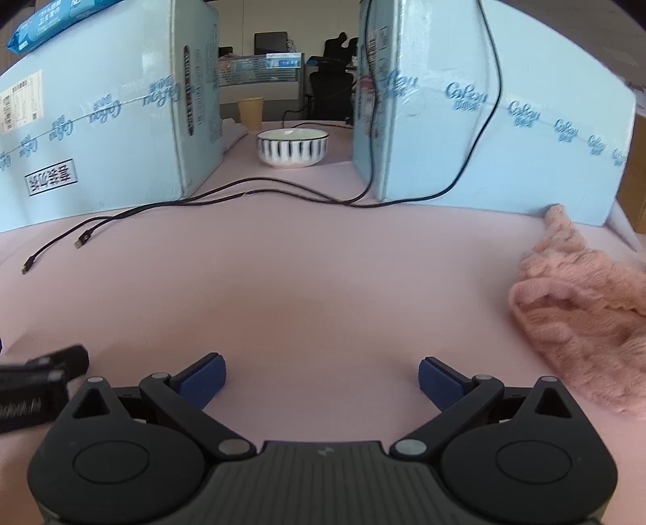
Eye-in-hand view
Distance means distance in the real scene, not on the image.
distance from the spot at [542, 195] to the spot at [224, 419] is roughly 17.5 inches
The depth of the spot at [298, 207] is 12.3 inches.
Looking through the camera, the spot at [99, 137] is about 10.0 inches away.
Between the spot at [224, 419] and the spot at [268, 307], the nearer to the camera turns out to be the spot at [224, 419].
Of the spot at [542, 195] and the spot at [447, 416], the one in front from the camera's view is the spot at [447, 416].
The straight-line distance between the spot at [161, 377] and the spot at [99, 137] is 13.6 inches.
